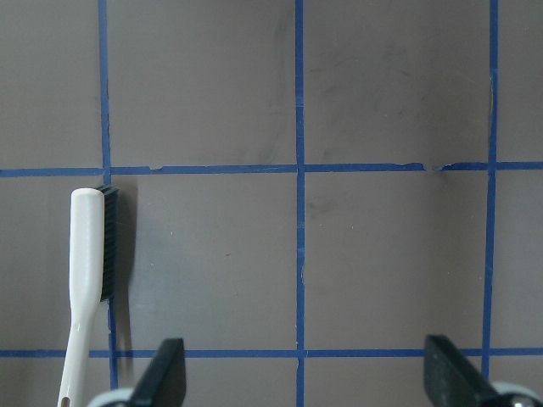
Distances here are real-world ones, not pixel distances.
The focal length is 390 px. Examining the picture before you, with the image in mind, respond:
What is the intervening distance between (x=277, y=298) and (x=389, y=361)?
16.6cm

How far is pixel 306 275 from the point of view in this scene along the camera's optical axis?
500 mm

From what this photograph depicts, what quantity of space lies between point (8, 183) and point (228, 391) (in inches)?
15.33

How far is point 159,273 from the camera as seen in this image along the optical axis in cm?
50.4

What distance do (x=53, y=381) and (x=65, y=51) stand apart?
42.9 centimetres

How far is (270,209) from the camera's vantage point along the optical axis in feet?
1.623

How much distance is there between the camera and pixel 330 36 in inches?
18.76

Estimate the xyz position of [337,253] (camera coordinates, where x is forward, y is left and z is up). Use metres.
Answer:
(0.497, -0.077, -0.066)

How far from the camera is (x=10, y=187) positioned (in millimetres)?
497

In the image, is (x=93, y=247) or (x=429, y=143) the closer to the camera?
(x=93, y=247)

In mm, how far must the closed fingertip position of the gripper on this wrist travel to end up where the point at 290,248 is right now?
338

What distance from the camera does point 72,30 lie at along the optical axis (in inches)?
18.86

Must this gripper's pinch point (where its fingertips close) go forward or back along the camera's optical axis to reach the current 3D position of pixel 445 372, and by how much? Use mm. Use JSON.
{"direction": "back", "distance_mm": 32}

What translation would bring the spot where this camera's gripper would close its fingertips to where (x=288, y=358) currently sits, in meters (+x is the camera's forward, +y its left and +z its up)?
(0.349, -0.004, -0.144)

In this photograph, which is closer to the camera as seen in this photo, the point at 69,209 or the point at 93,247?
the point at 93,247

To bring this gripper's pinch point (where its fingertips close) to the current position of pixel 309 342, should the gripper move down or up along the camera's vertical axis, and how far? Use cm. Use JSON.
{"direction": "down", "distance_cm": 12.4}

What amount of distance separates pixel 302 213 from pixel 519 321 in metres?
0.311

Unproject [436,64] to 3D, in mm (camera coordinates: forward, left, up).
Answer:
(477, -195, 167)

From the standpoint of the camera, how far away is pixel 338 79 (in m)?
0.480

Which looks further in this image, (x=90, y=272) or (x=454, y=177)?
(x=454, y=177)

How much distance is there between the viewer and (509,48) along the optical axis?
0.473m

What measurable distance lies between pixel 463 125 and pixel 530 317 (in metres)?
0.261

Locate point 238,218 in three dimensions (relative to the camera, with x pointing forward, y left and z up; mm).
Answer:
(496, 48, -22)

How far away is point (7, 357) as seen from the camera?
517 millimetres

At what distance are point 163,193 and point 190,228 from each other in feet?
0.182
